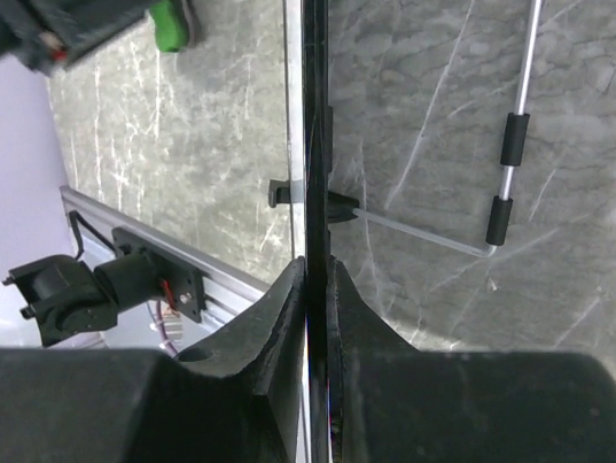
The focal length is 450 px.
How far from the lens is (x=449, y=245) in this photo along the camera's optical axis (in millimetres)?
256

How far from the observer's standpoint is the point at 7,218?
71.1 cm

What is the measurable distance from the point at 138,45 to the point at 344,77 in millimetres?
269

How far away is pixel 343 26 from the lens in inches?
10.84

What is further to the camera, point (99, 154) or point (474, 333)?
point (99, 154)

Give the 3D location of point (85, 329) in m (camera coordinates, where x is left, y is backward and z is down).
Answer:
(0.233, -0.488, 0.102)

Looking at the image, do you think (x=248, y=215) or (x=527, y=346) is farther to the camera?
(x=248, y=215)

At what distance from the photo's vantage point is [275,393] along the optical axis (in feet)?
0.282

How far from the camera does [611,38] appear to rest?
18.2 cm

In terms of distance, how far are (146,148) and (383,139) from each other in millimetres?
322

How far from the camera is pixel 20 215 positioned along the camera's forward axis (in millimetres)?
722

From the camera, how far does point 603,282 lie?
0.216 meters

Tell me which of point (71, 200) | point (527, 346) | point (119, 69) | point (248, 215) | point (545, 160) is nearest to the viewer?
point (545, 160)

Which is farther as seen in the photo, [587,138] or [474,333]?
[474,333]

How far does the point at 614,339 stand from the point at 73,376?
0.848 ft

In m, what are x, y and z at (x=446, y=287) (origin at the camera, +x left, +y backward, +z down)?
(-0.088, -0.283, 0.036)

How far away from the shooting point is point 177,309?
1.827ft

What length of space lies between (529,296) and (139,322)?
1.914 feet

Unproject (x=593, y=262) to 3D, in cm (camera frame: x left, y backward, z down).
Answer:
(-14.3, -21.6, 1.6)

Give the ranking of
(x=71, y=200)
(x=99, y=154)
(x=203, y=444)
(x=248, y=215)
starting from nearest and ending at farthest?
1. (x=203, y=444)
2. (x=248, y=215)
3. (x=99, y=154)
4. (x=71, y=200)

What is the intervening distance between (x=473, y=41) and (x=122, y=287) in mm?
450

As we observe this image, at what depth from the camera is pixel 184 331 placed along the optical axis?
1.894 ft

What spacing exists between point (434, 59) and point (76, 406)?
249 mm
